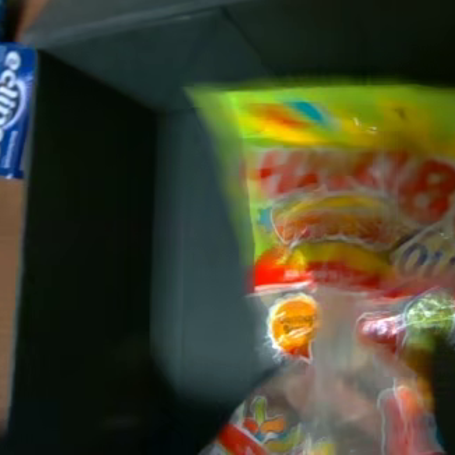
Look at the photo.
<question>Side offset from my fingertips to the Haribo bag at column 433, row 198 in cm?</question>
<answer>From here, 5 cm right.</answer>
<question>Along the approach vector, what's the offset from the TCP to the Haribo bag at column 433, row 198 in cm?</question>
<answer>Something like 7 cm.</answer>
